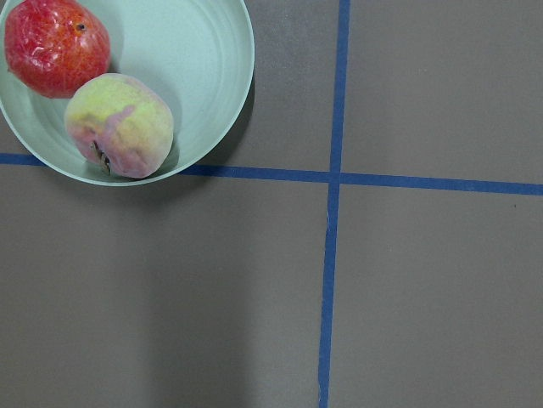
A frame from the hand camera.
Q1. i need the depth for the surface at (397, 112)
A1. It's about 367 mm away.

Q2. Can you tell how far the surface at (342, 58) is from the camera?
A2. It's 369 mm away.

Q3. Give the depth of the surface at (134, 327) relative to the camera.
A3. It's about 359 mm away.

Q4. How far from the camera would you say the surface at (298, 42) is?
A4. About 370 mm from the camera.

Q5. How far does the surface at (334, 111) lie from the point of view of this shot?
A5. It's roughly 367 mm from the lens.

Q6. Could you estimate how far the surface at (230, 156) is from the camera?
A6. It's about 366 mm away.

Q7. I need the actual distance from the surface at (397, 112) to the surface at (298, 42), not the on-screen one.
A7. About 115 mm apart.

